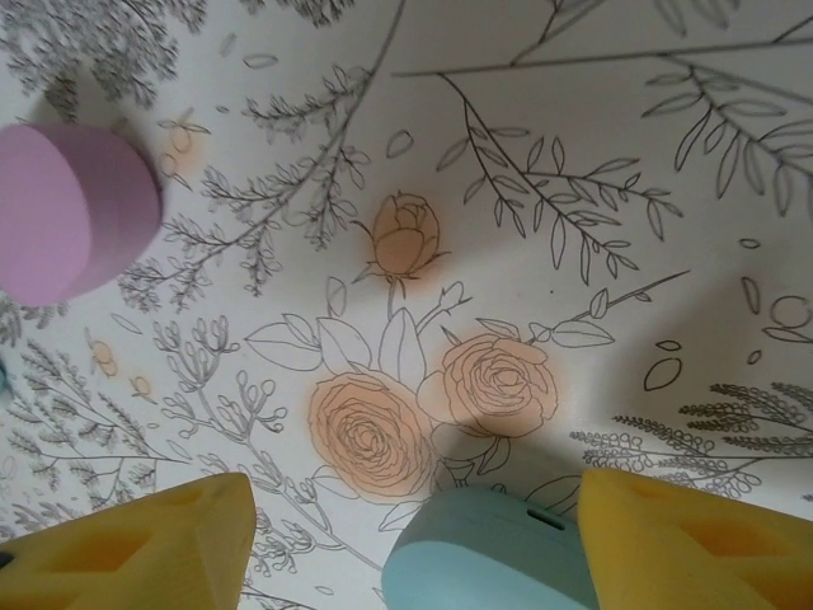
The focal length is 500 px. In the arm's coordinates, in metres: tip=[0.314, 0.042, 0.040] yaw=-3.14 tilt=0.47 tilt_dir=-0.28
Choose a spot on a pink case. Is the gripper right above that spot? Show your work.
Pink case: pixel (70, 210)
Going straight down, the gripper lands at: (468, 418)
Error right in the picture ≈ -0.093 m
Error up in the picture ≈ 0.049 m
Picture right, in the arm's axes = (cos(yaw), sin(yaw)) = (cos(-3.14), sin(-3.14)) = (-1.000, -0.002)
Picture up, in the arm's axes = (-sin(yaw), cos(yaw)) = (0.002, -1.000)
Move = error right · picture right + error up · picture up = -0.093 · (-1.000, -0.002) + 0.049 · (0.002, -1.000) = (0.093, -0.049) m
Goal = tip + move = (0.314, 0.042) + (0.093, -0.049) = (0.407, -0.007) m
Length of the move = √(0.093² + (-0.049)²) = 0.105 m
Lined up (within 0.02 m)? 0.105 ≥ 0.02, so no
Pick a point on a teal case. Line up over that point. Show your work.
Teal case: pixel (496, 553)
Going straight down, the gripper lands at: (468, 418)
Error right in the picture ≈ 0.014 m
Error up in the picture ≈ -0.016 m
Picture right, in the arm's axes = (cos(yaw), sin(yaw)) = (cos(-3.14), sin(-3.14)) = (-1.000, -0.002)
Picture up, in the arm's axes = (-sin(yaw), cos(yaw)) = (0.002, -1.000)
Move = error right · picture right + error up · picture up = 0.014 · (-1.000, -0.002) + (-0.016) · (0.002, -1.000) = (-0.014, 0.016) m
Goal = tip + move = (0.314, 0.042) + (-0.014, 0.016) = (0.300, 0.058) m
Length of the move = √((-0.014)² + 0.016²) = 0.021 m
Lined up before the move (within 0.02 m)? 0.021 ≥ 0.02, so no
